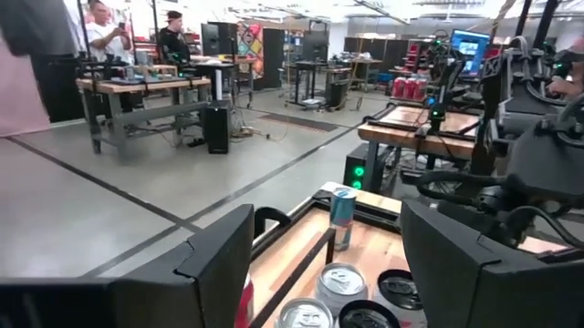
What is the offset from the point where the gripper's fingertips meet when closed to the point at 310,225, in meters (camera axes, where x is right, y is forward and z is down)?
(0.034, 0.659, 0.134)

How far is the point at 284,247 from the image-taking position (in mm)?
677

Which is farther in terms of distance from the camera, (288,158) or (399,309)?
(288,158)

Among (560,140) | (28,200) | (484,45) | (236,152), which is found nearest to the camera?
(560,140)

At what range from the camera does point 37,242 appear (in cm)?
204.3

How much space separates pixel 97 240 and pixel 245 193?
4.151ft

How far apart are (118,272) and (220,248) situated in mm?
2137

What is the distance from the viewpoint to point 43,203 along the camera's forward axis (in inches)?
99.60

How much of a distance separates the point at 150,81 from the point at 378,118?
258.2 cm

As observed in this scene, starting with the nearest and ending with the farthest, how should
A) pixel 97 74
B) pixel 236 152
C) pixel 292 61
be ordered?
pixel 97 74 < pixel 236 152 < pixel 292 61

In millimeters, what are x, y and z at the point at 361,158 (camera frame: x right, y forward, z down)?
(536, 2335, -60)

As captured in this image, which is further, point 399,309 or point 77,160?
point 77,160

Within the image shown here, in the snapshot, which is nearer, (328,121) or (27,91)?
(27,91)

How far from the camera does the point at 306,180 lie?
322.5 cm

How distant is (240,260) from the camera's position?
0.293 feet

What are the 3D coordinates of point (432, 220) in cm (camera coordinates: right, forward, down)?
(4.0, 8.6, 1.6)

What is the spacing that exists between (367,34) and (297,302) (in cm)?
613.4

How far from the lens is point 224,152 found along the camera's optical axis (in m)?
3.978

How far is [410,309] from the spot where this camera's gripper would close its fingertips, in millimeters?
230

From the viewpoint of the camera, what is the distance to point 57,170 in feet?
10.369

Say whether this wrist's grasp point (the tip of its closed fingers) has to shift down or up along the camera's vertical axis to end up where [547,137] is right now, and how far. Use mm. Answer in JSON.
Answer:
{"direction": "up", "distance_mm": 46}

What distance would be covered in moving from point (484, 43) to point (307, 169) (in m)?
2.185

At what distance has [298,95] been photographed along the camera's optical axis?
6.571m

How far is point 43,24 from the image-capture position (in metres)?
3.993

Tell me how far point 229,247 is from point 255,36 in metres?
6.130

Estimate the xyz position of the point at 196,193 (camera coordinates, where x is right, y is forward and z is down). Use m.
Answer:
(-0.942, 2.864, 0.262)

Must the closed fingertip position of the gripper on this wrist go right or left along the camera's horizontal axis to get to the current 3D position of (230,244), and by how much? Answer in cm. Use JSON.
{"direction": "left", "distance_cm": 2.7}
